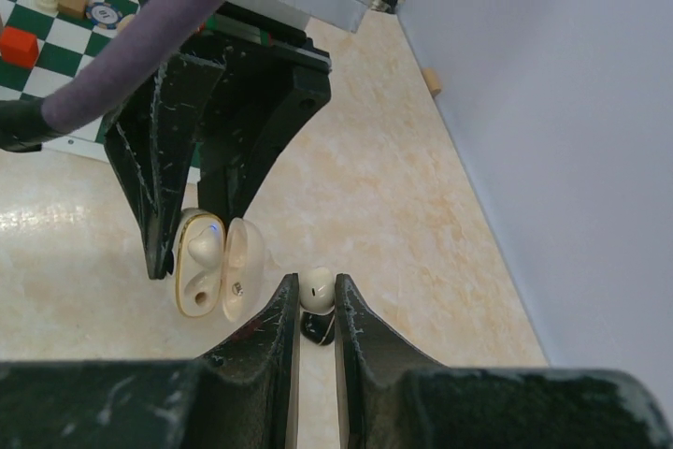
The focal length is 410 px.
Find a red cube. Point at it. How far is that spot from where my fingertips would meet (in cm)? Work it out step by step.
Where the fingertips would meet: at (320, 283), depth ≈ 14.9 cm
Red cube: at (18, 44), depth ≈ 40.0 cm
Ahead = object depth − fingertip depth = 40.0 − 14.9 = 25.1 cm
Right of the fingertips ≈ -31.0 cm
Down from the fingertips ≈ -20.4 cm
Total distance = √(ahead² + right² + down²) = √(25.1² + (-31.0)² + (-20.4)²) = 44.8 cm
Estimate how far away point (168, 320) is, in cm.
39.1
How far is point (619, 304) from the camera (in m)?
0.557
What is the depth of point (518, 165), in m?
0.661
